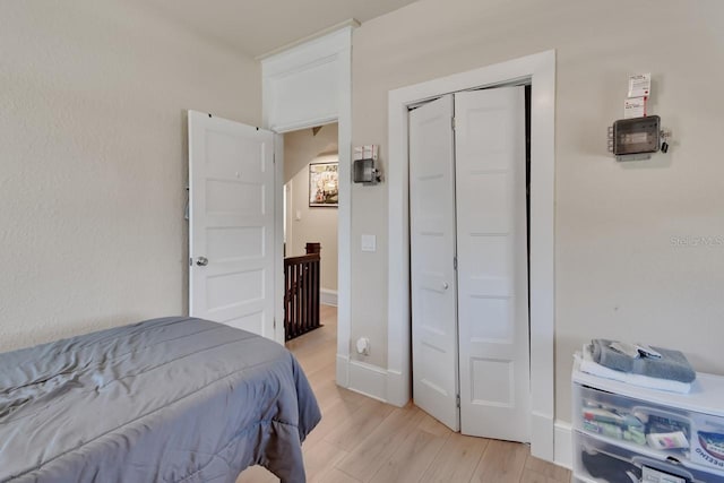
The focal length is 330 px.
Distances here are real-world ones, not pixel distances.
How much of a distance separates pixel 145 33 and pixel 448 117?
2.11 meters

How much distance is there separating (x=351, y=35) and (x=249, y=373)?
2.41 metres

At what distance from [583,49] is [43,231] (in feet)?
9.90

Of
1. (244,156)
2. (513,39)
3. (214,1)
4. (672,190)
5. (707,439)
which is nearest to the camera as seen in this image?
(707,439)

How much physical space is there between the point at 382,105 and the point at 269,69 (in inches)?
50.2

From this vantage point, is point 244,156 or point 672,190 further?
point 244,156

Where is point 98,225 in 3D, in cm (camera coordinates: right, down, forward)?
(-163, -10, 205)

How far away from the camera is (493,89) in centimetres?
190

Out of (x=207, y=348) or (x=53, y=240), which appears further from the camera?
(x=53, y=240)

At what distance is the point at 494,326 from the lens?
1.94m

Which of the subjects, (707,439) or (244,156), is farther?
(244,156)

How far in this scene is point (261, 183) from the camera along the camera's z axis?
113 inches

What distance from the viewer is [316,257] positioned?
404 cm

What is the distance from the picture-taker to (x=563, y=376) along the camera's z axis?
1747mm

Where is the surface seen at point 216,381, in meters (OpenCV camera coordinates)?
(-0.50, 0.48, 1.14)

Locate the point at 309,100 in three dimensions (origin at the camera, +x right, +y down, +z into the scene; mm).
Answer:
(-441, -1185, 2771)

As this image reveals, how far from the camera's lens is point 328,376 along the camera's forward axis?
2783 mm

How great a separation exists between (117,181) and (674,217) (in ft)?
10.0

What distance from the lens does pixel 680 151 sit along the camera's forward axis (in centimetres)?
146

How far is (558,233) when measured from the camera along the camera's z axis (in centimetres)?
174

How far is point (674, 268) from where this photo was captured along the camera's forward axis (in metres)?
1.50

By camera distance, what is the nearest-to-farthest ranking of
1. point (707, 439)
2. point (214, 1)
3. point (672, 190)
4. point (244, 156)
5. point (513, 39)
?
point (707, 439) < point (672, 190) < point (513, 39) < point (214, 1) < point (244, 156)

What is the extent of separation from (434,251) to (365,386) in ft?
3.80
